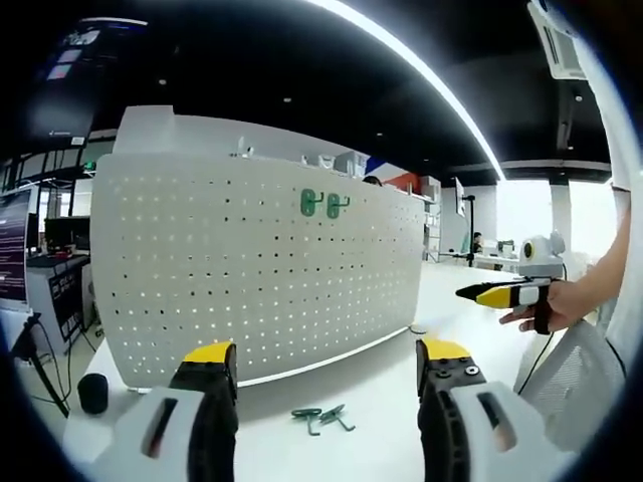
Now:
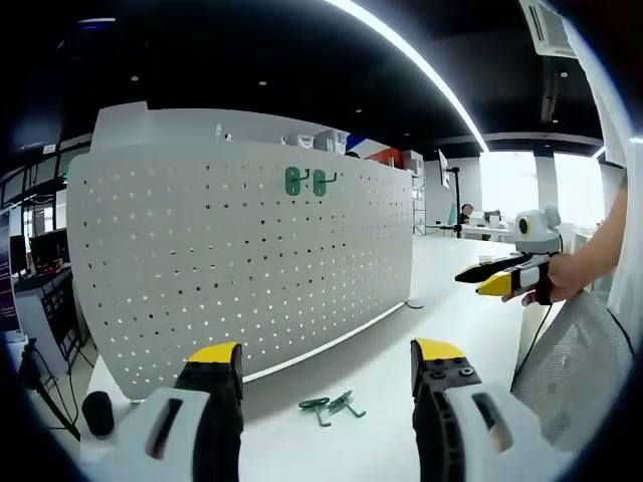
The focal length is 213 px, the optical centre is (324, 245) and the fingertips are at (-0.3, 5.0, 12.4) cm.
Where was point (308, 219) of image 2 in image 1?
[320, 239]
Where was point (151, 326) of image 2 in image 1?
[160, 321]
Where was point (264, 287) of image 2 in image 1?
[272, 299]
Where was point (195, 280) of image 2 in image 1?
[207, 285]
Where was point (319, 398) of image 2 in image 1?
[311, 408]
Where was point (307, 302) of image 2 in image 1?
[312, 318]
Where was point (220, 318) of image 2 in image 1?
[227, 323]
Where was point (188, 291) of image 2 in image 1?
[200, 294]
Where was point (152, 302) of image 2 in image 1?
[164, 300]
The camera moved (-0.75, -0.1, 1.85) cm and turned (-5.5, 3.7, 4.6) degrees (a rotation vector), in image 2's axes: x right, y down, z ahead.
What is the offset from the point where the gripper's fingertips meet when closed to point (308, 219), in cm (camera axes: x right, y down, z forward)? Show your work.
In image 1: (320, 239)
Lens distortion: small
With the camera's turn undone = (320, 239) rotated by (5.5, -3.7, -4.6) degrees = (305, 219)
Disparity in x = 305 - 308 = -3 px, too small to triangulate
Estimated depth ≈ 33.7 cm
Right of the camera = (x - centre x) × depth / focal length = (308 - 324) × 33.7 / 213 = -2.5 cm
Down from the camera = (y - centre y) × depth / focal length = (219 - 245) × 33.7 / 213 = -4.1 cm
From the fingertips = (right, down, depth) - fingertips = (-2.5, -4.1, 33.7) - (-0.3, 5.0, 12.4) = (-2.2, -9.1, 21.3) cm
If I closed now, would that point be between the fingertips? no
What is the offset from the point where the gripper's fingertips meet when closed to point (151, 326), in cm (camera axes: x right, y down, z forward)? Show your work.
In image 1: (160, 321)
Lens distortion: too large to triangulate
Estimated depth ≈ 19.4 cm
Right of the camera ≈ -22.8 cm
Down from the camera ≈ 10.7 cm
From the fingertips = (right, down, depth) - fingertips = (-22.8, 10.7, 19.4) - (-0.3, 5.0, 12.4) = (-22.5, 5.7, 7.0) cm
If I closed now, would that point be between the fingertips? no
